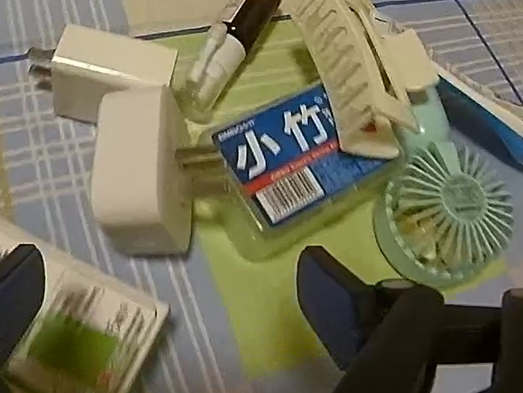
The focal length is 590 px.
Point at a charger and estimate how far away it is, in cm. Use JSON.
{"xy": [90, 64], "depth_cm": 24.3}
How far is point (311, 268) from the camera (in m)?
0.132
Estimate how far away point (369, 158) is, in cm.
24.6
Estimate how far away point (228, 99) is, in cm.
29.1
